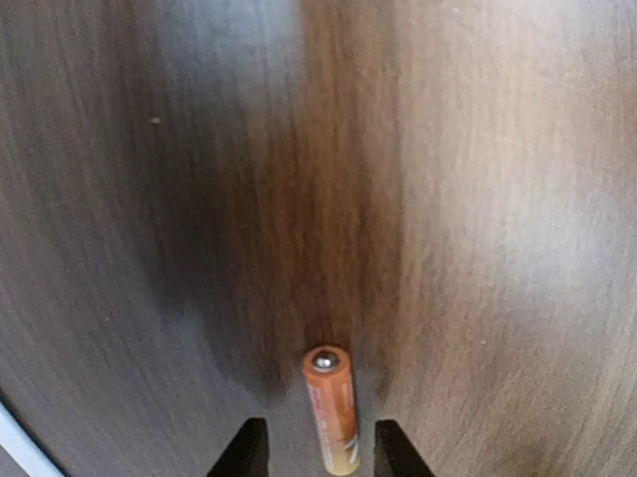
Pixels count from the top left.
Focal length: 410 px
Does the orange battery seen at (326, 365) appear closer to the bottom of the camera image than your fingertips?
no
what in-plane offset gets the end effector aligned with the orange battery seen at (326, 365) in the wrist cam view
right: 0.1 cm, up: 2.0 cm
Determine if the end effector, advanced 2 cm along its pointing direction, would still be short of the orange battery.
no
